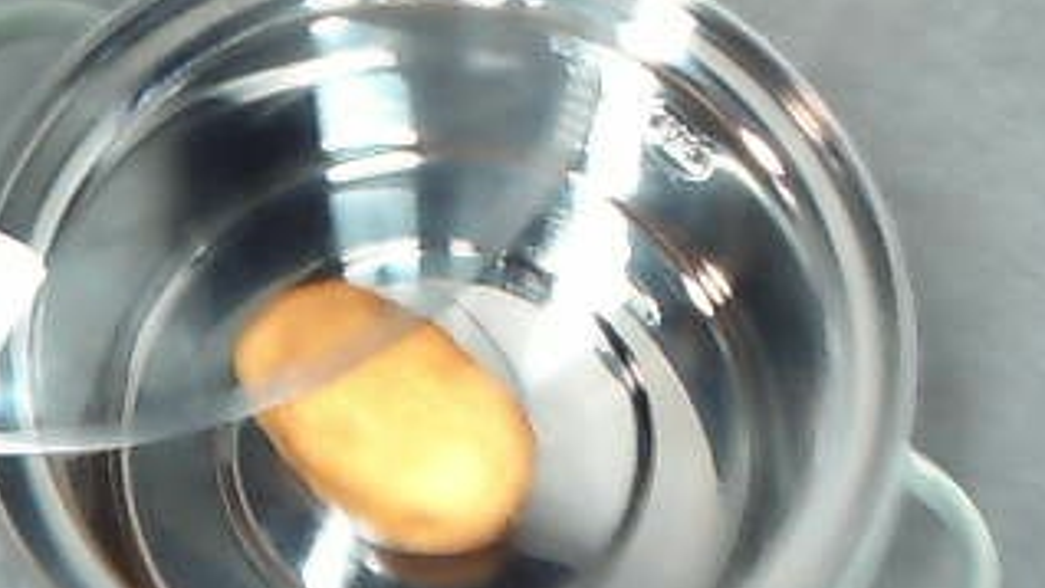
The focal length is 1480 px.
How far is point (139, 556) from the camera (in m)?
0.43
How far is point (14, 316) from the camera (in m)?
0.37
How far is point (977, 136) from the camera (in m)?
0.55
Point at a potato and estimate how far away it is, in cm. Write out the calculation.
Location: (392, 418)
Edges: (269, 306), (513, 531)
Span in the image = √((513 - 269)² + (531 - 306)²) = 332 px
True span ≈ 9.2 cm
Distance from the camera = focal length · true span / span in the image = 1480 · 9.2 / 332 = 41.0 cm
